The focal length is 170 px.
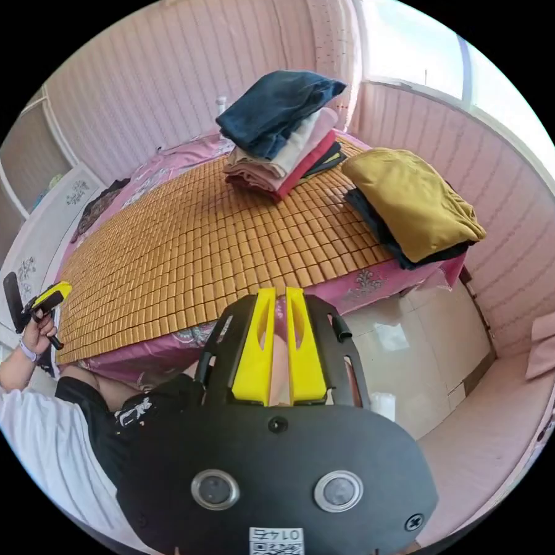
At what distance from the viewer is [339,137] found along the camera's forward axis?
692 millimetres

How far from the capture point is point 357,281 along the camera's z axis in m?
0.333

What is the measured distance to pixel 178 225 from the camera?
1.624 ft

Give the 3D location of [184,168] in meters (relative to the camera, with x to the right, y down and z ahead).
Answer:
(-0.519, -0.616, 0.789)

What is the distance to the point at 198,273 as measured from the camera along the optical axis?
381mm

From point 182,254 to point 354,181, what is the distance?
0.471 metres

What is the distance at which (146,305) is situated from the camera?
0.360m

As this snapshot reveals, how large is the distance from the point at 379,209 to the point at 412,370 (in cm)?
86.1

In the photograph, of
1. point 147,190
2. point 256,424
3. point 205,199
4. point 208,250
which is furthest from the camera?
point 147,190

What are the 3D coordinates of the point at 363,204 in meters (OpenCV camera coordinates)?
(0.212, -0.184, 0.379)

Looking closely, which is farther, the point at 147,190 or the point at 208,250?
the point at 147,190

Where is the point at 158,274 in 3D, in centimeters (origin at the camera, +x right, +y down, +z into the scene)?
(-32.1, -1.3, 40.4)

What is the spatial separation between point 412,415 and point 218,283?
43.19 inches

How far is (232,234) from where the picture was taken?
42.5cm

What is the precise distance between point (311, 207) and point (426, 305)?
37.05 inches

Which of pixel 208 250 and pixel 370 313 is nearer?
pixel 208 250

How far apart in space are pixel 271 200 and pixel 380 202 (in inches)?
11.49

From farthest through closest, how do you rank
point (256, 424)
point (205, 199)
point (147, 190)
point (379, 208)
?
1. point (147, 190)
2. point (205, 199)
3. point (379, 208)
4. point (256, 424)

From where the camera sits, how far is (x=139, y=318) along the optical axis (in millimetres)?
342

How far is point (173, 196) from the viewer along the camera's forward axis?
2.051ft

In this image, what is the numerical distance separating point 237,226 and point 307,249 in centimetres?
19.4

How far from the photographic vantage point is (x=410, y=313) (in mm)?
795

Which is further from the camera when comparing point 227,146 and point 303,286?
point 227,146
